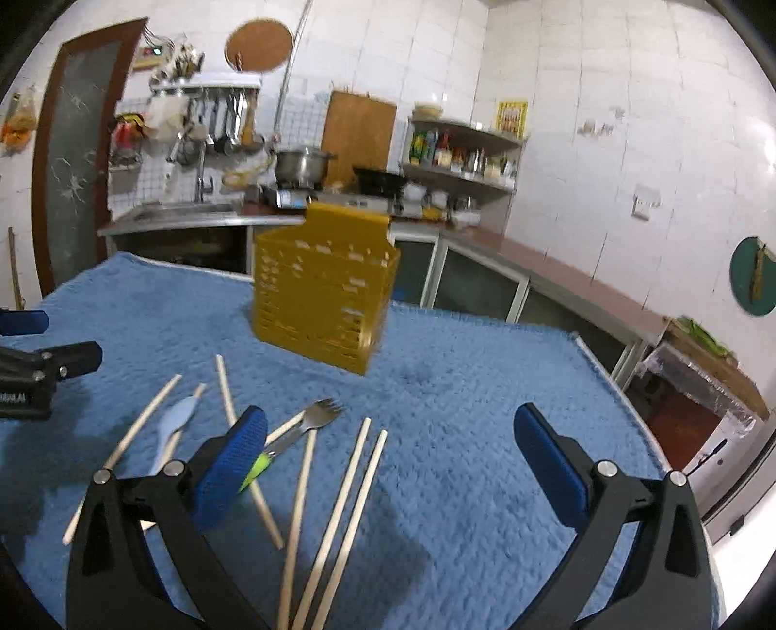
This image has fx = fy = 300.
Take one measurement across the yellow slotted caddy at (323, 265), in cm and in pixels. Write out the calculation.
Physical size ~ 18.7 cm
Edge pixels: (302, 356), (338, 205)
Size in pixels = sqrt((338 - 302)**2 + (356 - 205)**2) = 155 px
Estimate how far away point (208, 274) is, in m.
0.482
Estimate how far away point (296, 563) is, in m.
0.137
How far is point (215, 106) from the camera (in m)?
1.000
